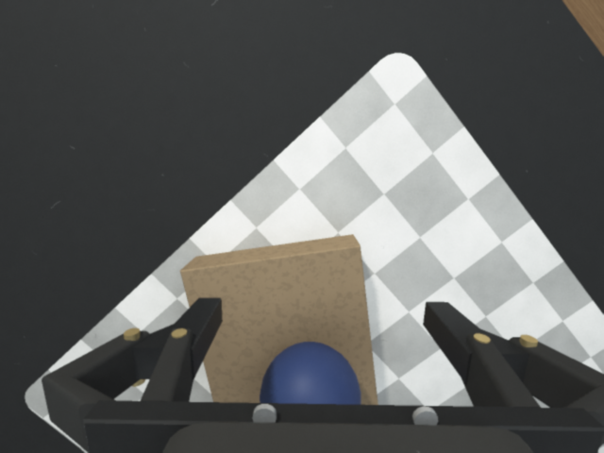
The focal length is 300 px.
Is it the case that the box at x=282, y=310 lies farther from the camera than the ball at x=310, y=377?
yes
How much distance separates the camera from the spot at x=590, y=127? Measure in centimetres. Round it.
The depth of the spot at x=590, y=127 is 19 centimetres.
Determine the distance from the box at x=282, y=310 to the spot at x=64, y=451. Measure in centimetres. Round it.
The direct distance between the box at x=282, y=310 and the spot at x=64, y=451 works out to 24 centimetres.
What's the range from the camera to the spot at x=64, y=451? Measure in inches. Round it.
In camera coordinates, the spot at x=64, y=451 has a depth of 10 inches.
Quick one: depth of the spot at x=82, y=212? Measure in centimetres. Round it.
In camera coordinates, the spot at x=82, y=212 has a depth of 21 centimetres.
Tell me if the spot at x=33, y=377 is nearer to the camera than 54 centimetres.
yes
